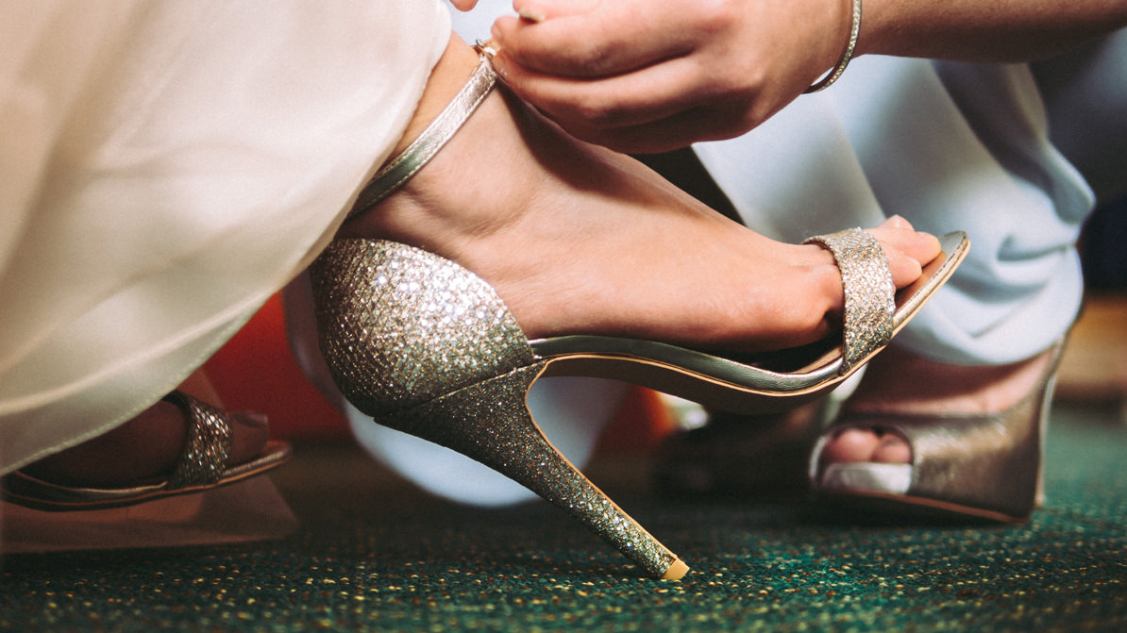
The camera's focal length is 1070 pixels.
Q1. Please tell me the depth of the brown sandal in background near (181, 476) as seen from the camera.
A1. Estimated at 0.429 metres.

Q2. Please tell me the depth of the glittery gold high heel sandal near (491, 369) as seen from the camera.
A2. Estimated at 0.379 metres.

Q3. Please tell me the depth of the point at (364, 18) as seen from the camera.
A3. Estimated at 0.351 metres.

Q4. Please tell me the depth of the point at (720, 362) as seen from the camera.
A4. Estimated at 0.400 metres.

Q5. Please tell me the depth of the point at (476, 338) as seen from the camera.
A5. Estimated at 0.376 metres.

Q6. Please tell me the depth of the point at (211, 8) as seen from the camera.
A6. Estimated at 0.332 metres.

